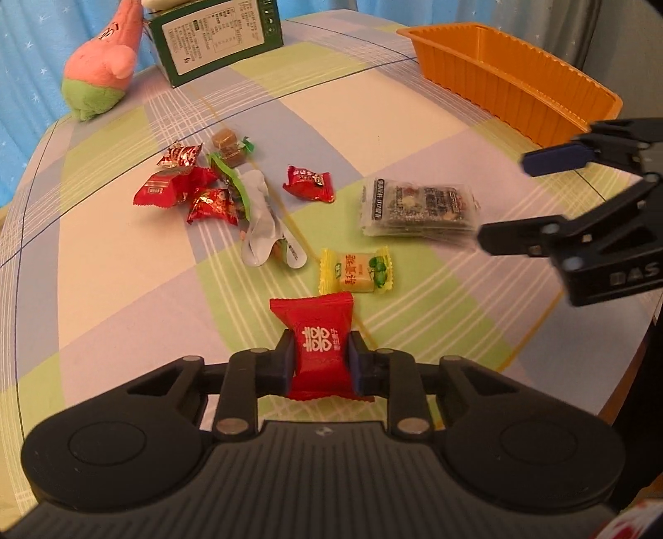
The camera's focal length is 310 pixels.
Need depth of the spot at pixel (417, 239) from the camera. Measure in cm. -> 21.1 centimetres
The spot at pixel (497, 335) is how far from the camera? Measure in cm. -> 17.0 centimetres
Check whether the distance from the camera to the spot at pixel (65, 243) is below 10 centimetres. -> no
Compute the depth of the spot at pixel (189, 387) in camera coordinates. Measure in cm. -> 7.7 centimetres
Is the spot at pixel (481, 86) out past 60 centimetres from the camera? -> no
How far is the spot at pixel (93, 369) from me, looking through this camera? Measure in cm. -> 17.2 centimetres
